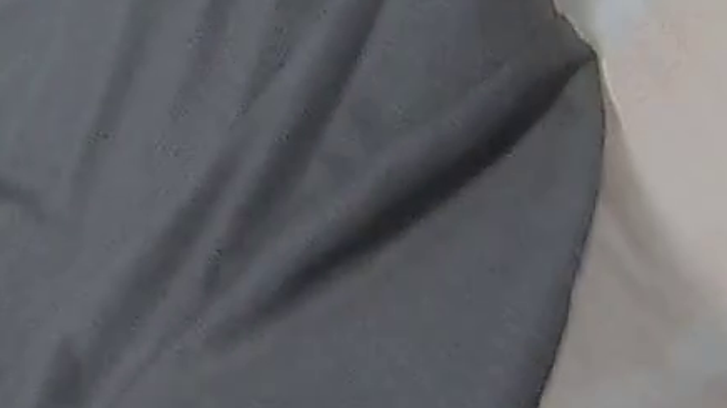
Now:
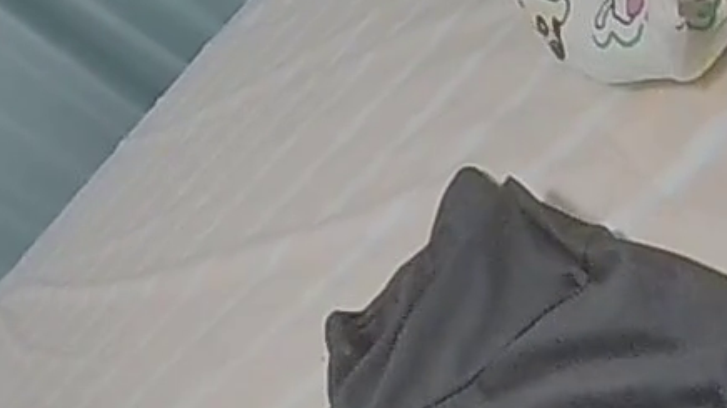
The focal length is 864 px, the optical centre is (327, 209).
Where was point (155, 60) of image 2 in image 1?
out of view
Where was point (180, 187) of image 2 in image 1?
out of view
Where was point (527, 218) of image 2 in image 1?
out of view
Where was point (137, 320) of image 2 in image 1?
out of view
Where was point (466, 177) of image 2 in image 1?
out of view
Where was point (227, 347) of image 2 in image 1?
out of view
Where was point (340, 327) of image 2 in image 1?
out of view
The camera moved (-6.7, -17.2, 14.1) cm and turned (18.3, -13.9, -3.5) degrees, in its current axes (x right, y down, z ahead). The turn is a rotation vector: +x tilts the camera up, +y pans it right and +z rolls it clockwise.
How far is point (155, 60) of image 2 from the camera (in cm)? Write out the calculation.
Same point in image 1: out of view, so can't triangulate
Depth by eye: about 170.1 cm
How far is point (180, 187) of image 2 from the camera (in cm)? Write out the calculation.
Same point in image 1: out of view, so can't triangulate
Depth by eye: about 95.2 cm
